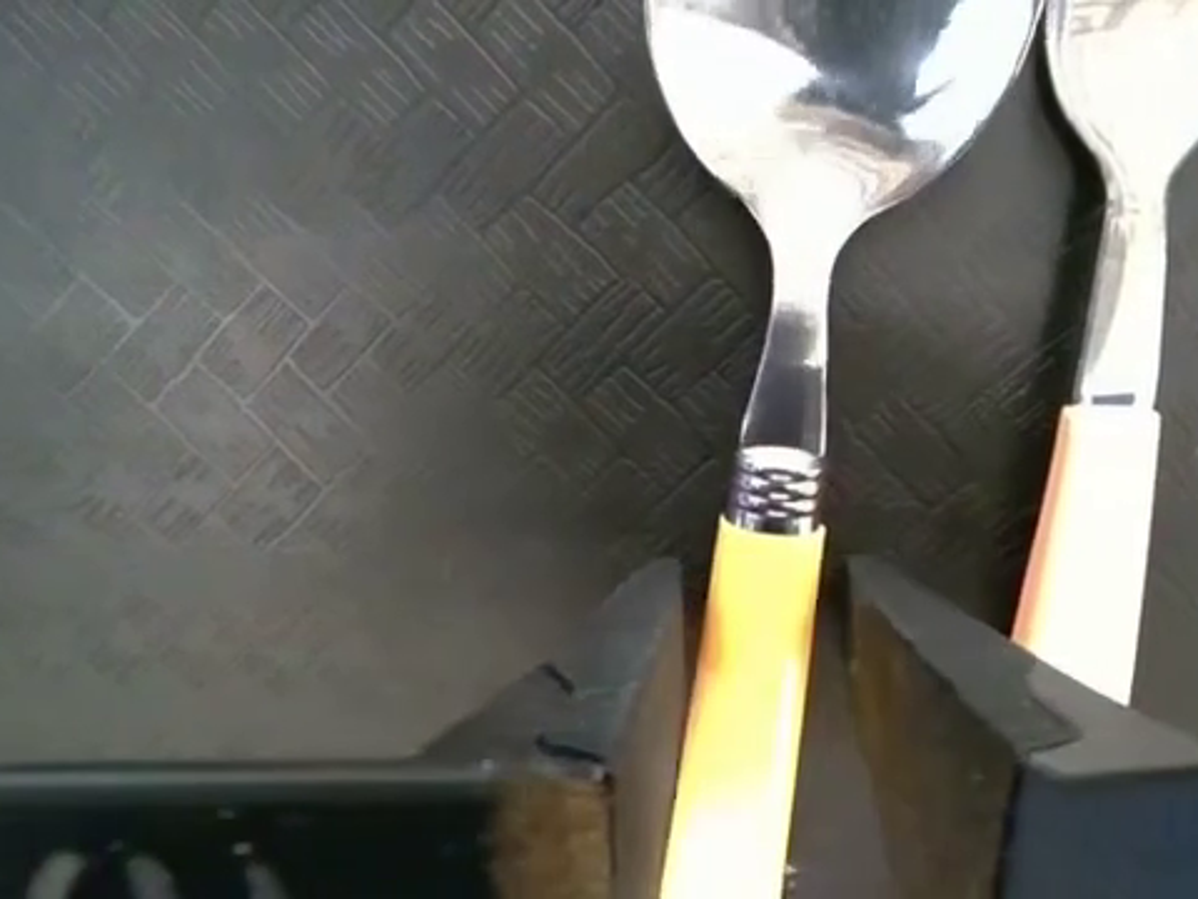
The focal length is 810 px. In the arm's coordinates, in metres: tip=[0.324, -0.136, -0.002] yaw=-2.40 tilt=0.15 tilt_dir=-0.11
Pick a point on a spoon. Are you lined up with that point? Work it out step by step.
Spoon: at (834, 96)
Spot straight below the gripper: (766, 591)
Gap right in the image ≈ 0.006 m
Gap up in the image ≈ 0.061 m
Image right, in the arm's axes = (cos(yaw), sin(yaw)) = (cos(-2.40), sin(-2.40)) = (-0.737, -0.675)
Image up, in the arm's axes = (-sin(yaw), cos(yaw)) = (0.675, -0.737)
Move = gap right × image right + gap up × image up = 0.006 × (-0.737, -0.675) + 0.061 × (0.675, -0.737) = (0.037, -0.049) m
Goal = tip + move = (0.324, -0.136) + (0.037, -0.049) = (0.361, -0.185) m
Distance to move = √(0.037² + (-0.049)²) = 0.061 m
Lined up (within 0.02 m)? 0.061 ≥ 0.02, so no
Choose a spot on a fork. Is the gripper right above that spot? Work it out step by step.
Fork: at (1144, 53)
Spot straight below the gripper: (766, 591)
Gap right in the image ≈ 0.042 m
Gap up in the image ≈ 0.067 m
Image right, in the arm's axes = (cos(yaw), sin(yaw)) = (cos(-2.40), sin(-2.40)) = (-0.737, -0.675)
Image up, in the arm's axes = (-sin(yaw), cos(yaw)) = (0.675, -0.737)
Move = gap right × image right + gap up × image up = 0.042 × (-0.737, -0.675) + 0.067 × (0.675, -0.737) = (0.014, -0.078) m
Goal = tip + move = (0.324, -0.136) + (0.014, -0.078) = (0.338, -0.214) m
Distance to move = √(0.014² + (-0.078)²) = 0.079 m
Lined up (within 0.02 m)? 0.079 ≥ 0.02, so no
